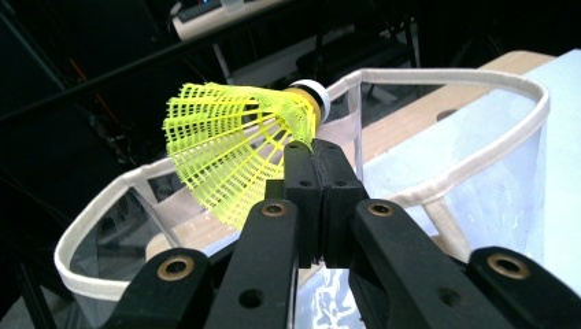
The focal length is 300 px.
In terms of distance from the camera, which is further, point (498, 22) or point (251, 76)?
point (251, 76)

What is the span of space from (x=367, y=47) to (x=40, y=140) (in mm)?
1452

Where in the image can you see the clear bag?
(473, 129)

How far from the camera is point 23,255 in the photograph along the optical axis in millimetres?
1103

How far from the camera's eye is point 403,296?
0.052 meters

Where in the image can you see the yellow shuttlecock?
(240,147)

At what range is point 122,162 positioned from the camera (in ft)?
5.292

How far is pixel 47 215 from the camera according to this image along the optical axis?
1274 mm

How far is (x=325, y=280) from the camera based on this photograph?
0.328 m

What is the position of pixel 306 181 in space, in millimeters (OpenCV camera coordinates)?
(5, 5, 88)

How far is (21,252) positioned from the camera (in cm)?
109.6

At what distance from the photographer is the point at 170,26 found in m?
1.377

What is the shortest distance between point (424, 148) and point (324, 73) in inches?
34.96

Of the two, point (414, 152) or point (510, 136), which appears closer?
point (510, 136)

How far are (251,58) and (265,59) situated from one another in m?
0.079

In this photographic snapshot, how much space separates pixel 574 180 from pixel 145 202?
0.449m

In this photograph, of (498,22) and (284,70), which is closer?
(498,22)

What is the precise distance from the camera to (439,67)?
1352 millimetres

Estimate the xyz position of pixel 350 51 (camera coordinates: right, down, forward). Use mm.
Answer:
(264, -500, 1312)
